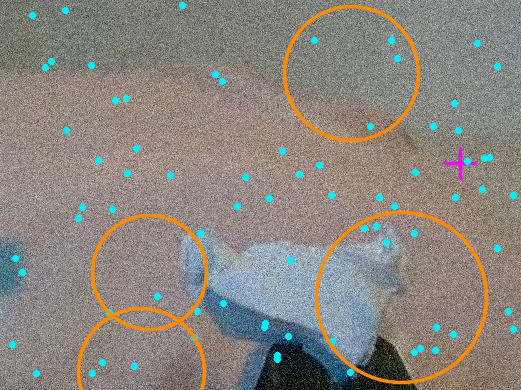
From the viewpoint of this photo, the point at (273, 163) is 282 mm away.
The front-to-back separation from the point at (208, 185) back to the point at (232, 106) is 58 mm.
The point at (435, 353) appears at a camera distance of 247 mm.
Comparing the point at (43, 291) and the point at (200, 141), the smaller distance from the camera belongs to the point at (43, 291).
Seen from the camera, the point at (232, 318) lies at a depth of 92 mm.
